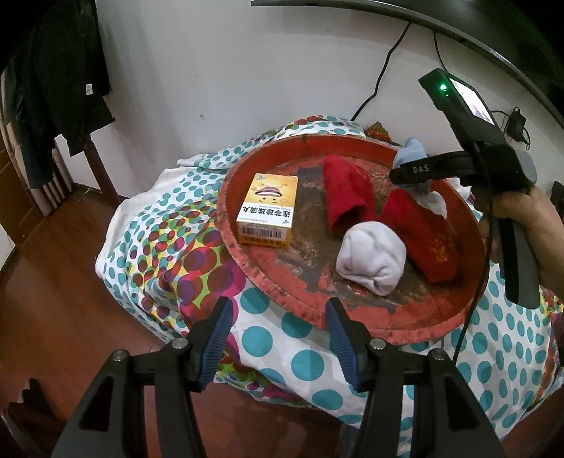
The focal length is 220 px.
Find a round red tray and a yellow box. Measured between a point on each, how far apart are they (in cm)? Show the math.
Round red tray: pixel (282, 292), depth ≈ 13.8 cm
Yellow box: pixel (268, 211), depth ≈ 20.0 cm
Difference in the image plane ≈ 6.3 cm
Depth difference = 20.0 - 13.8 = 6.2 cm
Distance = √(difference in the image plane² + depth difference²) = √(6.3² + 6.2²) = 8.8 cm
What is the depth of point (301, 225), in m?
0.233
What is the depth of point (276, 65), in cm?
38.9
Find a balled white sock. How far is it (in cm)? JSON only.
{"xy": [370, 257], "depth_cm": 15.9}
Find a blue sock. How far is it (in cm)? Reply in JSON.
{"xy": [412, 152], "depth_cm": 21.2}
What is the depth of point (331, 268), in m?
0.196
